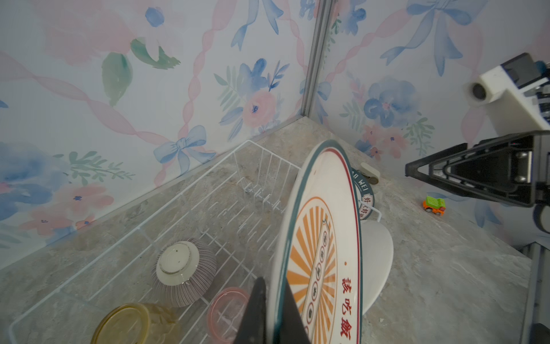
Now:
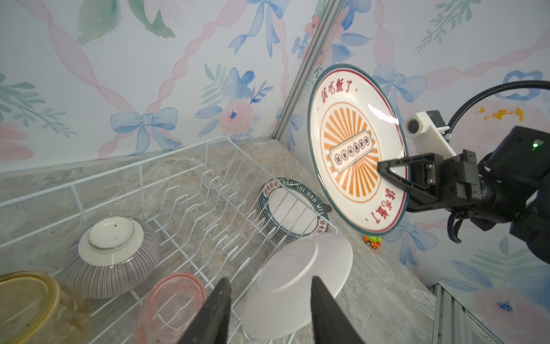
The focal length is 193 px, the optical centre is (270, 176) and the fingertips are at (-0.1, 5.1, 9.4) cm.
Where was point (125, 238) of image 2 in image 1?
[185, 261]
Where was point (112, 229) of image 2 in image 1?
[175, 254]
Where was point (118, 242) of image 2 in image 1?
[181, 266]
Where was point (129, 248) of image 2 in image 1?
[190, 268]
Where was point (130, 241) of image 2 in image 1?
[189, 263]
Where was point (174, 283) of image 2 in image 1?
[227, 295]
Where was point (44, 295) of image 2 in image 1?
[141, 317]
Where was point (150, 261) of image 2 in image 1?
[209, 273]
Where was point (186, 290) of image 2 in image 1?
[238, 297]
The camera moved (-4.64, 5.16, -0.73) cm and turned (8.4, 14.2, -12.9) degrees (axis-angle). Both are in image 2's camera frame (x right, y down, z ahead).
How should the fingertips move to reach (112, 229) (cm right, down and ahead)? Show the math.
Same point in image 1: (175, 254)
Lens distortion: small, but non-square pixels can throw off triangulation
Depth by eye ~ 25.9 cm
Right of the camera ~ -21.3 cm
Down from the camera ~ 6.6 cm
From the fingertips = (right, down, depth) - fingertips = (-21.3, 6.6, 25.9) - (-0.1, 5.1, 9.4) = (-21.2, 1.5, 16.5) cm
Between the fingers? no
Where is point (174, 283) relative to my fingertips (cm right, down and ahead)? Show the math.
Same point in image 1: (227, 295)
Lens distortion: small
Corrected for the turn = (227, 295) rotated by (-8.4, -14.2, 12.9) degrees = (127, 334)
Parallax in y = 334 - 283 = 51 px
Pixels from centre = 334 - 176 = 158 px
Depth = (focal length * move down - pixels from centre * move ahead) / parallax = (193 * 5.16 - 158 * (-0.73)) / 51 = (995.88 - (-115.34)) / 51 = 1111.22 / 51 = 21.8 cm
Right of the camera ~ -10.9 cm
Down from the camera ~ 11.3 cm
From the fingertips = (right, down, depth) - fingertips = (-10.9, 11.3, 21.8) - (-0.1, 5.1, 9.4) = (-10.8, 6.2, 12.4) cm
Between the fingers? no
